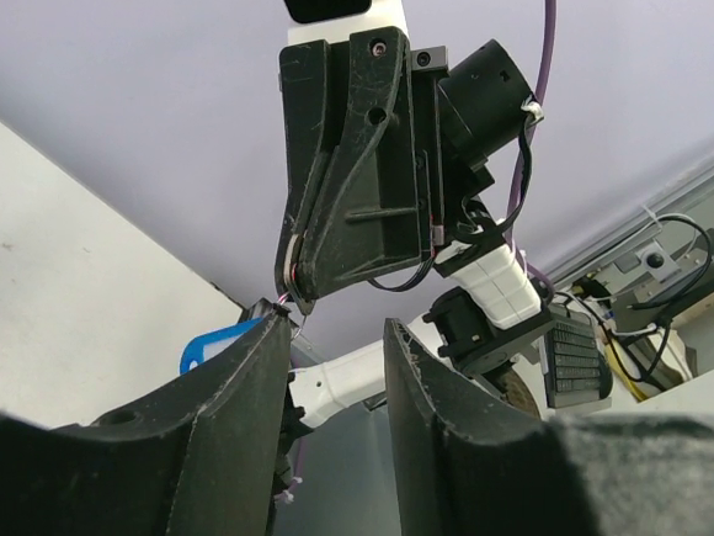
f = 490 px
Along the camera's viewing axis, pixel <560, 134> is 27.9 inches out.
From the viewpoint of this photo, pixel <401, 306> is 35.7 inches away.
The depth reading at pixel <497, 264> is 16.6 inches.
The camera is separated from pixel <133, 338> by 25.7 inches.
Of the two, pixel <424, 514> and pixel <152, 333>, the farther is pixel <152, 333>.
